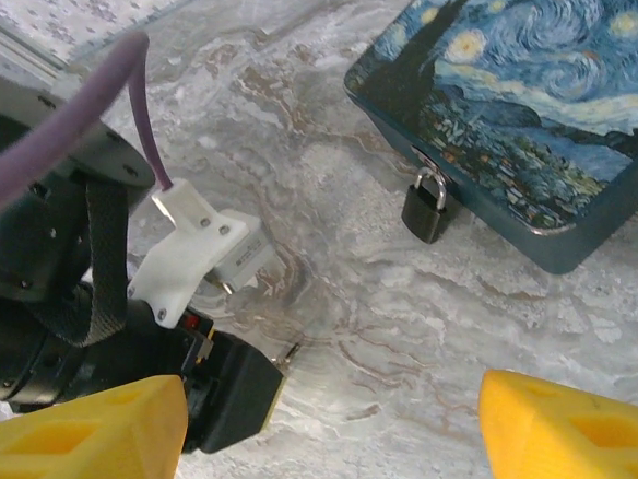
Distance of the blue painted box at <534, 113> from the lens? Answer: 205 mm
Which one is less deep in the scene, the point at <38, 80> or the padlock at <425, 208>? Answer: the padlock at <425, 208>
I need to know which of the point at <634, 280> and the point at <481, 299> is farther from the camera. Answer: the point at <481, 299>
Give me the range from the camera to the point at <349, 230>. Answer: 329 mm
